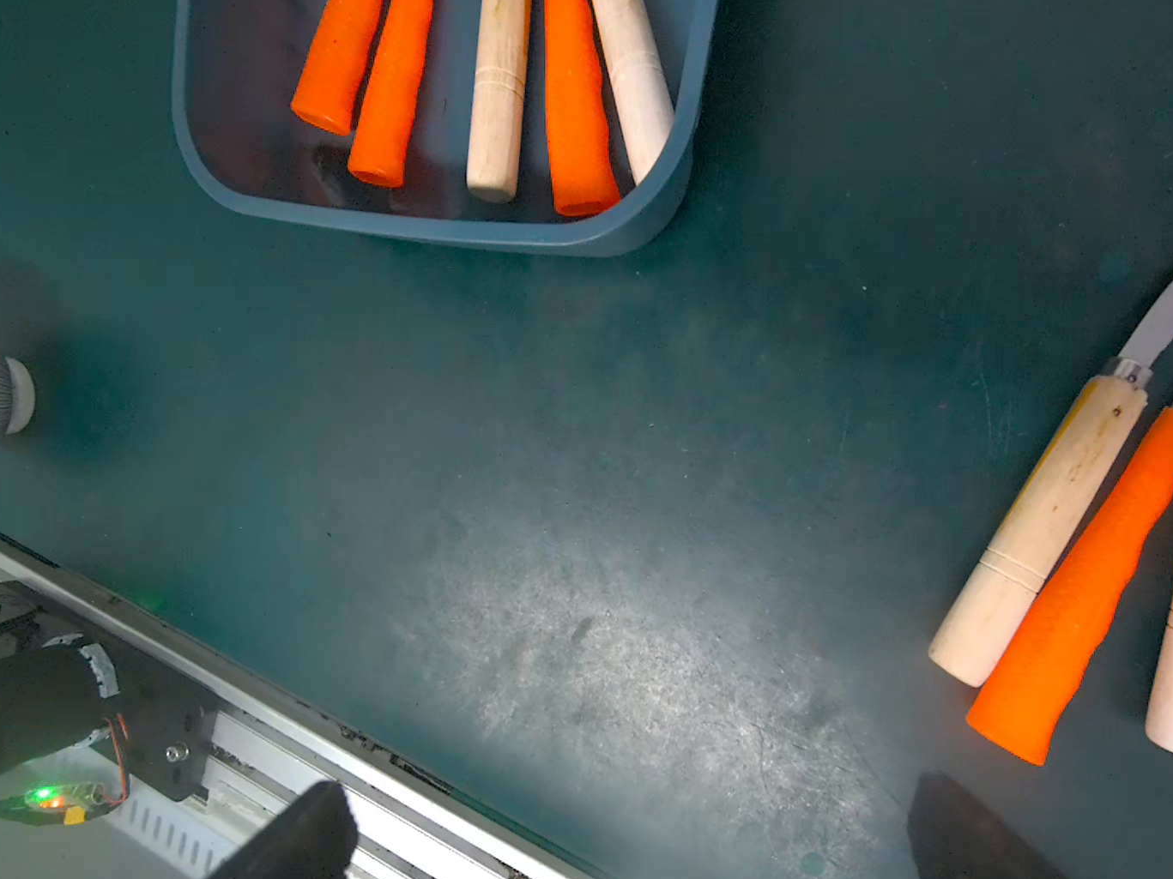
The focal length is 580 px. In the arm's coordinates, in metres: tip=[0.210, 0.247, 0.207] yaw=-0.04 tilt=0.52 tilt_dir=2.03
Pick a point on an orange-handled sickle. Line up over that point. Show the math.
Orange-handled sickle: pixel (1031, 686)
Where the gripper would land: (718, 602)
Offset right in the picture ≈ 0.127 m
Offset up in the picture ≈ -0.021 m
Picture right, in the arm's axes = (cos(yaw), sin(yaw)) = (cos(-0.04), sin(-0.04)) = (0.999, -0.040)
Picture up, in the arm's axes = (-sin(yaw), cos(yaw)) = (0.040, 0.999)
Move = offset right × picture right + offset up × picture up = 0.127 × (0.999, -0.040) + (-0.021) × (0.040, 0.999) = (0.126, -0.026) m
New position = tip + move = (0.210, 0.247) + (0.126, -0.026) = (0.336, 0.221) m
Distance to move = √(0.126² + (-0.026)²) = 0.129 m
Lined up before the move (within 0.02 m)? 0.129 ≥ 0.02, so no
